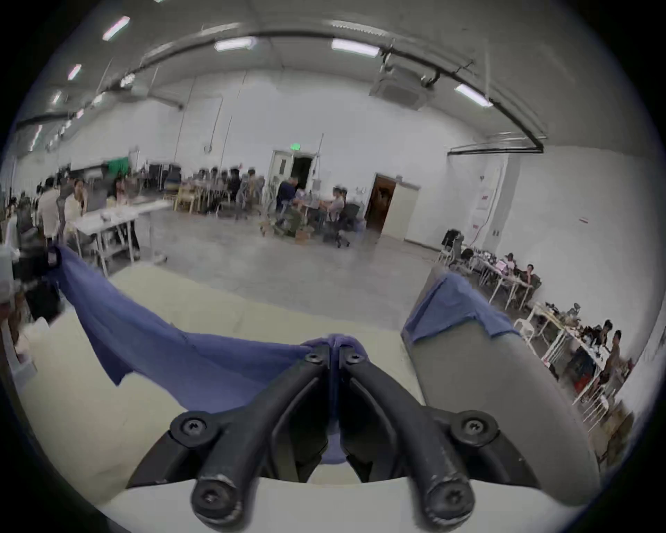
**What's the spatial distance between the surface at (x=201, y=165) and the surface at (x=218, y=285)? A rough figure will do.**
~22 feet.

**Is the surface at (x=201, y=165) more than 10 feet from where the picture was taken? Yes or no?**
Yes.

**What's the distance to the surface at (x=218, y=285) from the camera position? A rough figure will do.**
~6 feet.

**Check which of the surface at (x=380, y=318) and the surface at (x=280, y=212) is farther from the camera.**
The surface at (x=280, y=212).

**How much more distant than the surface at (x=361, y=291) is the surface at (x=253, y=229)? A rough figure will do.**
~4 feet.

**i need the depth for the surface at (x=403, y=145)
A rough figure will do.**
~19 feet.

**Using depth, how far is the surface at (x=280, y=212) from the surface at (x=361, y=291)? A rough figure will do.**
~7 feet.

